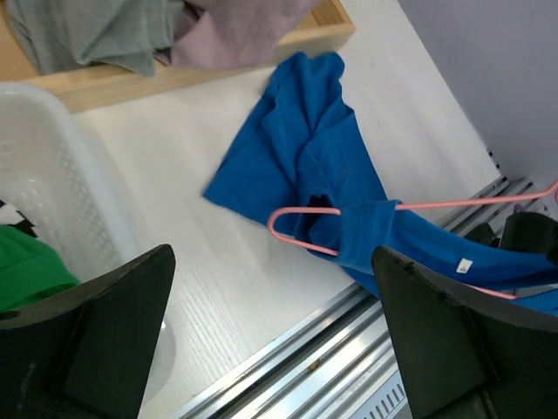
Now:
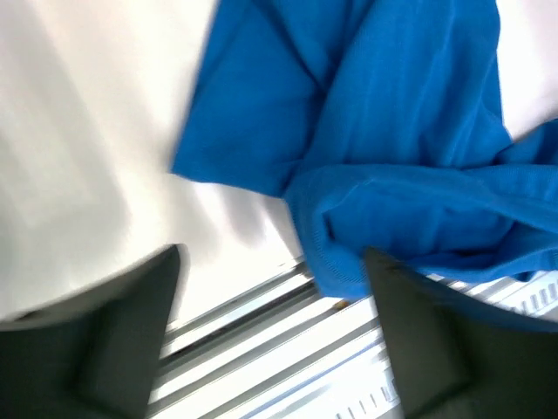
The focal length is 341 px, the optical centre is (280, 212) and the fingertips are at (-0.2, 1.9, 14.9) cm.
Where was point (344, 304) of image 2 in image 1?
[316, 365]
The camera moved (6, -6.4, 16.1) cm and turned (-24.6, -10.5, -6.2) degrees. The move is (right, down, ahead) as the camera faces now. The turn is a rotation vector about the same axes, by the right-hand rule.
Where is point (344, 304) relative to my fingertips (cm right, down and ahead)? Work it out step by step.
In image 1: (316, 365)
Lens distortion: small
Corrected for the turn = (316, 365) rotated by (24.6, 10.5, 6.2) degrees = (367, 218)
Disparity in y = 218 - 304 = -86 px
Pixels from centre = 218 - 212 = 6 px
Depth = (focal length * move down - pixels from centre * move ahead) / disparity = (341 * (-6.4) - 6 * 16.1) / (-86) = (-2182.4 - 96.6) / (-86) = -2279 / (-86) = 26.5 cm
Right of the camera = (x - centre x) * depth / focal length = (344 - 280) * 26.5 / 341 = 5.0 cm
Down from the camera = (y - centre y) * depth / focal length = (304 - 212) * 26.5 / 341 = 7.1 cm
Offset = (right, down, depth) - fingertips = (5.0, 7.1, 26.5) - (-0.2, 1.9, 14.9) = (5.2, 5.2, 11.6) cm
Would the fingertips close on that exact spot? no
